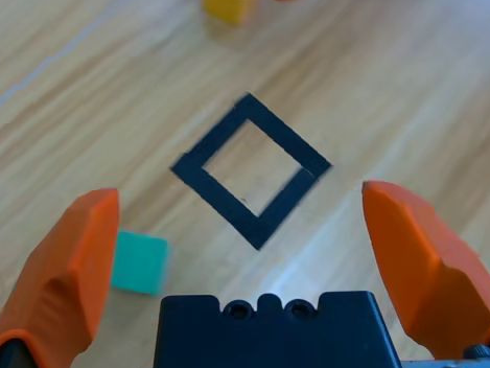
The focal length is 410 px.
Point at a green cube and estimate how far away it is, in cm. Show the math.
Pixel: (141, 254)
Edge pixels: (136, 291), (145, 235)
Size in the image = √((145 - 136)² + (291 - 235)²) = 57 px
Physical size ≈ 4.0 cm
Depth = focal length × physical size / size in the image = 410 × 4.0 / 57 = 28.8 cm
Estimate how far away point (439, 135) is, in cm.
37.7
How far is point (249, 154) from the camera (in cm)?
36.4
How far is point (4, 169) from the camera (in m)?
0.350
